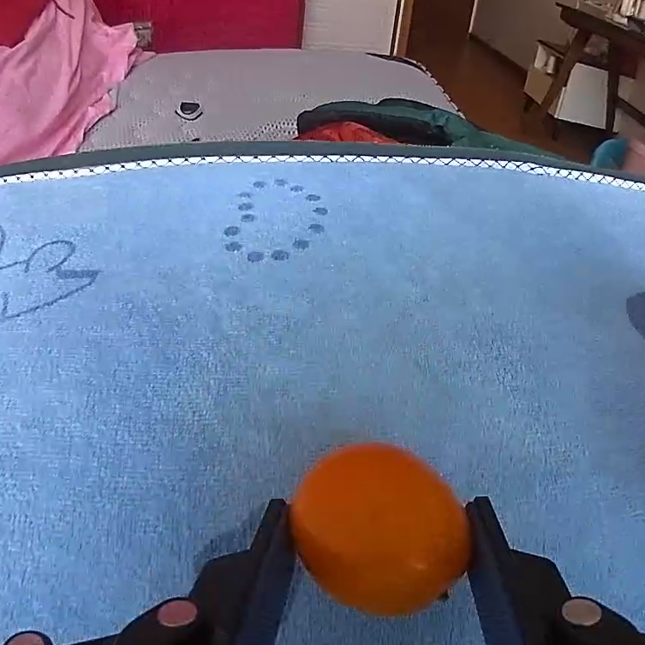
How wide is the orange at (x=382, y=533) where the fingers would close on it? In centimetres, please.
Around 3.8 cm across.
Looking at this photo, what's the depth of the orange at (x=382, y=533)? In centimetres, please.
The orange at (x=382, y=533) sits about 10.3 cm away.
